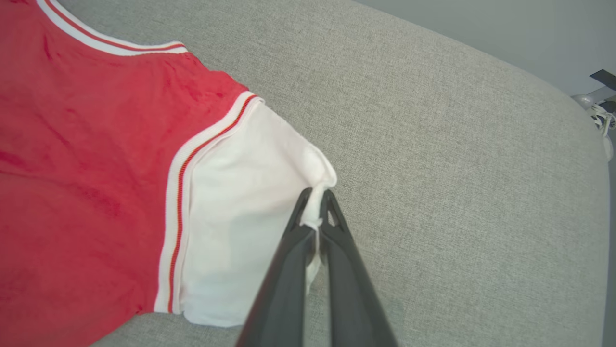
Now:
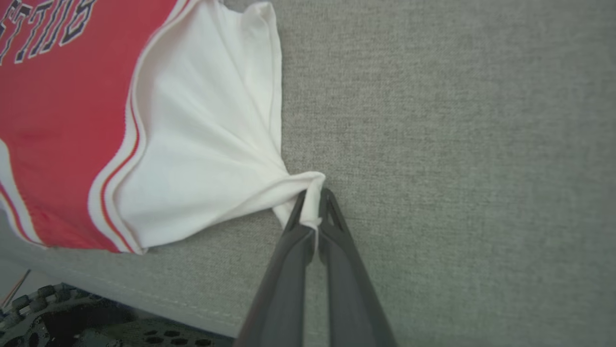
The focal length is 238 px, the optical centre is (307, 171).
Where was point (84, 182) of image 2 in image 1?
out of view
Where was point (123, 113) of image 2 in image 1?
out of view
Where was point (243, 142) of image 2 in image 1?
out of view
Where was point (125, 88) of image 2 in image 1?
out of view
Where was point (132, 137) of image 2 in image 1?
out of view
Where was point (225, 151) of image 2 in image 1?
out of view
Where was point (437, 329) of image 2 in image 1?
out of view
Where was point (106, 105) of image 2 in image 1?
out of view
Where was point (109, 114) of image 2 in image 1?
out of view
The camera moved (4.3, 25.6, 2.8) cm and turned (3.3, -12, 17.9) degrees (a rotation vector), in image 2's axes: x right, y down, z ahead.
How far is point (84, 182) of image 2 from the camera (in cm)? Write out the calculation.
In image 1: out of view, so can't triangulate
Estimated depth ≈ 14.3 cm
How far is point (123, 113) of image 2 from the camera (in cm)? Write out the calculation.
In image 1: out of view, so can't triangulate
Estimated depth ≈ 14.3 cm
